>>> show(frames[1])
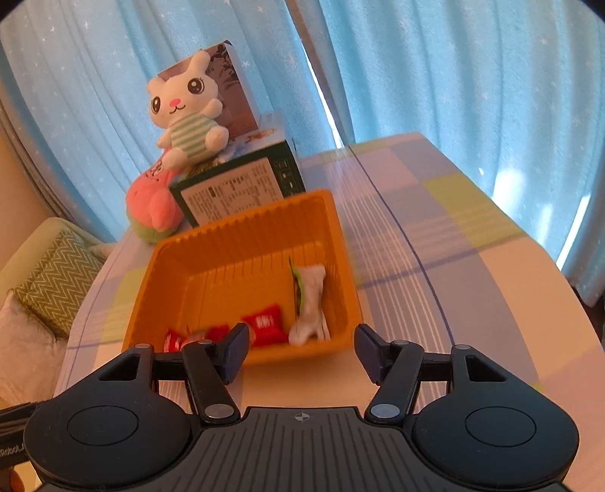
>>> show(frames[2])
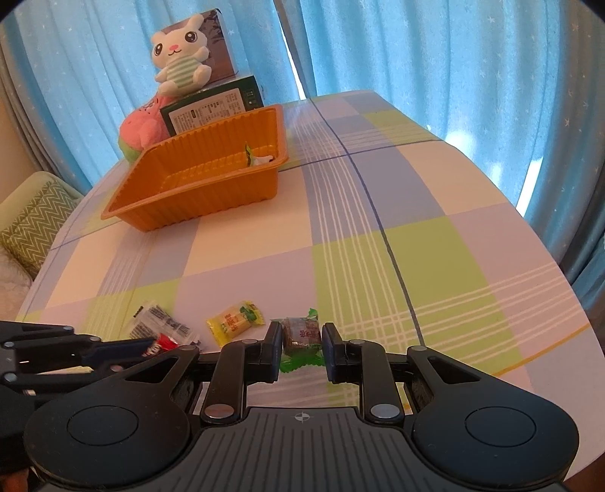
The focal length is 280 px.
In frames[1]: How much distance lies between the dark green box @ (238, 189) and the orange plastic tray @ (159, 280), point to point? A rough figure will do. 0.18 metres
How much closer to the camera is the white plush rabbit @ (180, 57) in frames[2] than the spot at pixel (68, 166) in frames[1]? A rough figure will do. 0.49 metres
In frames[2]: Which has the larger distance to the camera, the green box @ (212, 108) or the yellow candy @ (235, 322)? The green box
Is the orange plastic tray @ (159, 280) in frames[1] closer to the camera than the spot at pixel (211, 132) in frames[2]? Yes
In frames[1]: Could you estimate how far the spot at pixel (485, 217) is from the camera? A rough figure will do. 0.33 metres
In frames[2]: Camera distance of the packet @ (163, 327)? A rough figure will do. 0.22 metres
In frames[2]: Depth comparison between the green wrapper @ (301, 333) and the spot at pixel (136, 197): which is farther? The spot at pixel (136, 197)
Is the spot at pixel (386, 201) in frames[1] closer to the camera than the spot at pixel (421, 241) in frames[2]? No
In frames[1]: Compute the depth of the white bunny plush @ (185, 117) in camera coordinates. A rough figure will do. 0.37 metres
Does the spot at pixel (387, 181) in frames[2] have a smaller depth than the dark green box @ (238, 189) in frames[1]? Yes
